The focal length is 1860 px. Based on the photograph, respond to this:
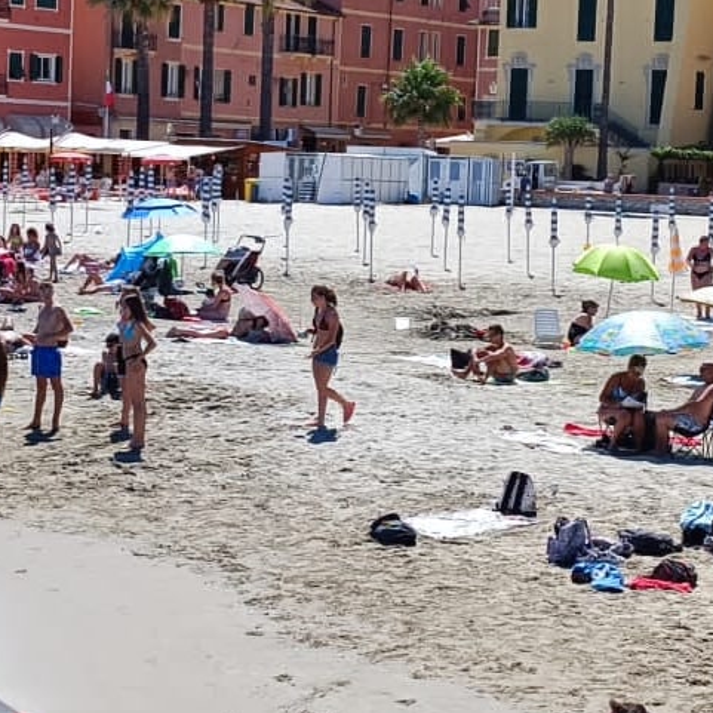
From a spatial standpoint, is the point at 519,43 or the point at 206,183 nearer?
the point at 206,183

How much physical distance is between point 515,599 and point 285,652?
1725 mm

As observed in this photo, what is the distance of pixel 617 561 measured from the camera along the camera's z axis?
12622 millimetres

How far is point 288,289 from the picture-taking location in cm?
3144

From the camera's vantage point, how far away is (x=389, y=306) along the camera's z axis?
2935 cm

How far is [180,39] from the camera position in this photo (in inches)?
2664

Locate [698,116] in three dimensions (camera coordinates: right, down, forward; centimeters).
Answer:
(1141, -802, 6198)

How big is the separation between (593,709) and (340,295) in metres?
20.7

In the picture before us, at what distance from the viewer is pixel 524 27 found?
6420cm

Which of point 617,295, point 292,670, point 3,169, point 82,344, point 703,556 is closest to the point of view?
point 292,670

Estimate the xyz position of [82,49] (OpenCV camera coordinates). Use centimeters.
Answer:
(-991, -1107, 6621)

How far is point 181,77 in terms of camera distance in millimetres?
68083

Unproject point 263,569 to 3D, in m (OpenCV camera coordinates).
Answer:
(-0.65, 1.47, 12.89)

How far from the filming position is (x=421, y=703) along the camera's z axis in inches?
397

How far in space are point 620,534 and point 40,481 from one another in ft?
17.2

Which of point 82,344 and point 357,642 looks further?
point 82,344

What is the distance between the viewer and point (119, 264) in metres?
28.0

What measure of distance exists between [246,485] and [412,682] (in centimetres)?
533

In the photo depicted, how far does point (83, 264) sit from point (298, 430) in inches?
645

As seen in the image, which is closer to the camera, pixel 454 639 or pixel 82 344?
pixel 454 639

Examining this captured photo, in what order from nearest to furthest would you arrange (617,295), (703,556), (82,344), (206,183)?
(703,556) → (82,344) → (617,295) → (206,183)

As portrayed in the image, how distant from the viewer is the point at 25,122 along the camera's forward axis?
6153 cm

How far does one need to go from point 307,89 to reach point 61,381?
177ft
